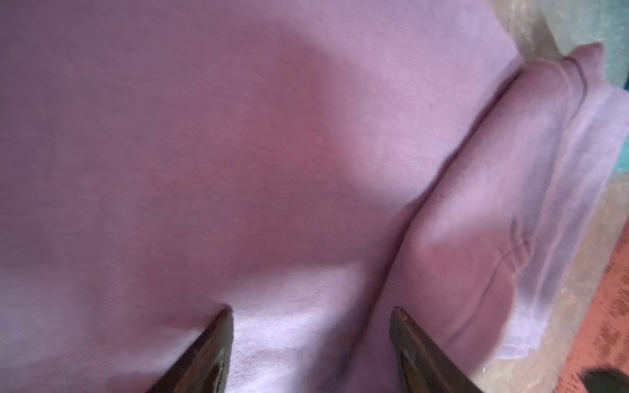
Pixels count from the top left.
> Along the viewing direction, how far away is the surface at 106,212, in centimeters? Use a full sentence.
The range from the camera to the surface at 106,212 is 7 cm.
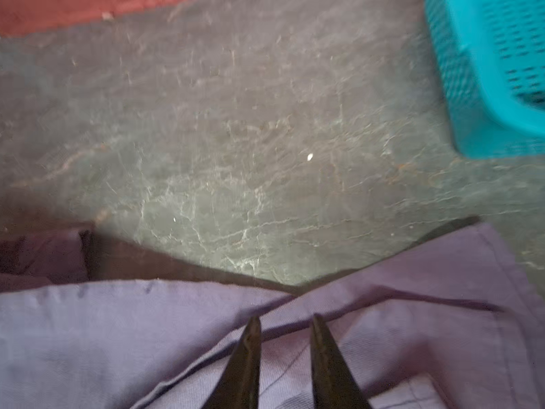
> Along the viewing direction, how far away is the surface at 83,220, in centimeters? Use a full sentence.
The range from the camera to the surface at 83,220 is 31 cm.
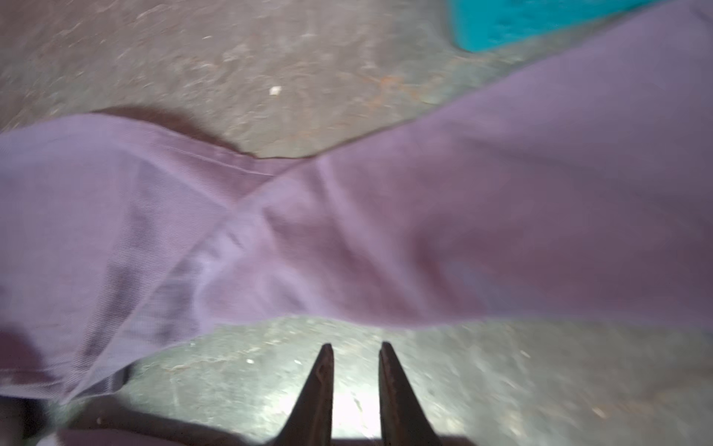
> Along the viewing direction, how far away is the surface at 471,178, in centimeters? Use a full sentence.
The range from the camera to the surface at 471,178 is 16 cm.
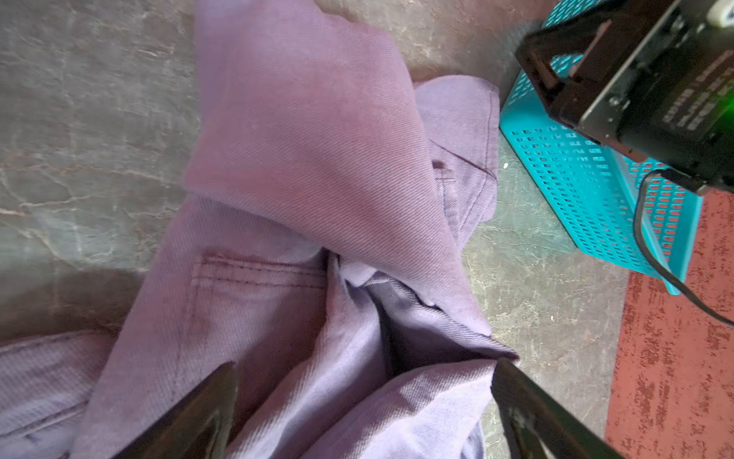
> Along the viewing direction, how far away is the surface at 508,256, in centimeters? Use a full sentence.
The range from the camera to the surface at 508,256 is 33 cm.
